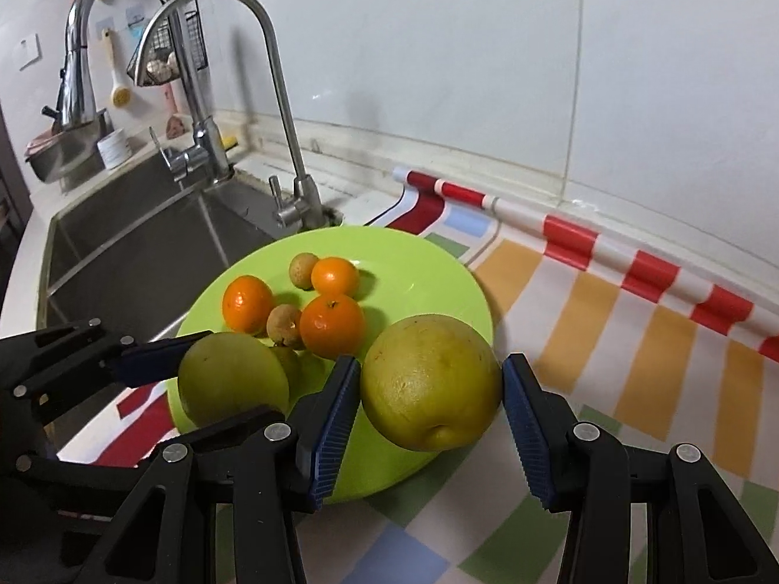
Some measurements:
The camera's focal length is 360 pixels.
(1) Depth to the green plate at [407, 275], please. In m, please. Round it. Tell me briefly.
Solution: 0.26 metres or so.
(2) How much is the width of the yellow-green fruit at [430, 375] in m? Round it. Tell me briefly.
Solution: Approximately 0.05 metres.
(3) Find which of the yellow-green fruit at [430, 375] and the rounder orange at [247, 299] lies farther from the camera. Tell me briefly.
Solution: The rounder orange lies farther out.
